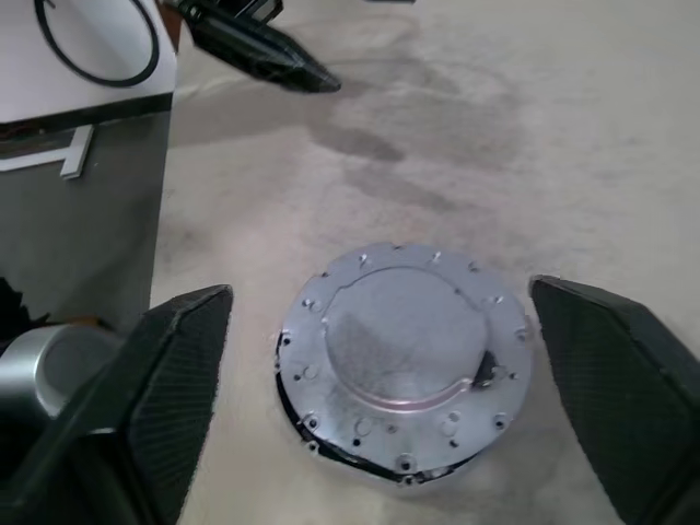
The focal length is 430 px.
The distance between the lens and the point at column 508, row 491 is sixteen centimetres.
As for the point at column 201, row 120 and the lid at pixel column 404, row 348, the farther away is the point at column 201, row 120.
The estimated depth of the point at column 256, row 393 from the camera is nineteen centimetres.
